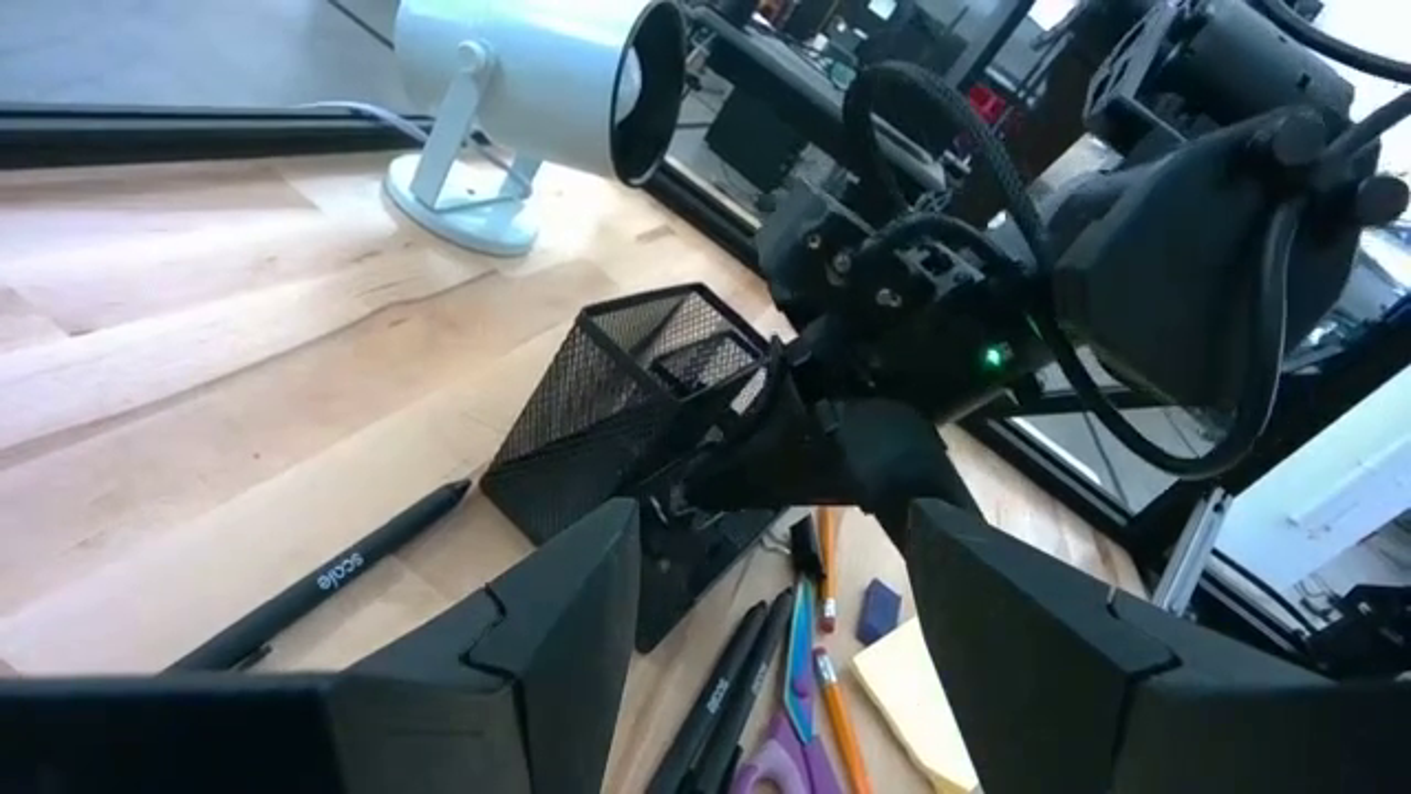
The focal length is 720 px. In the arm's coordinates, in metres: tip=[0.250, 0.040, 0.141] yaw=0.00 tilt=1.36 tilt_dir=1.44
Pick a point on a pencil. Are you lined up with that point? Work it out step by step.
Pencil: at (845, 731)
Spot straight below the gripper: below the picture
Offset right in the picture ≈ 0.155 m
Offset up in the picture ≈ 0.100 m
Picture right, in the arm's axes = (cos(yaw), sin(yaw)) = (cos(0.00), sin(0.00)) = (1.000, 0.000)
Picture up, in the arm's axes = (-sin(yaw), cos(yaw)) = (0.000, 1.000)
Move = offset right × picture right + offset up × picture up = 0.155 × (1.000, 0.000) + 0.100 × (0.000, 1.000) = (0.155, 0.100) m
New position = tip + move = (0.250, 0.040) + (0.155, 0.100) = (0.405, 0.140) m
Length of the move = √(0.155² + 0.100²) = 0.184 m
Lined up (within 0.02 m)? 0.184 ≥ 0.02, so no
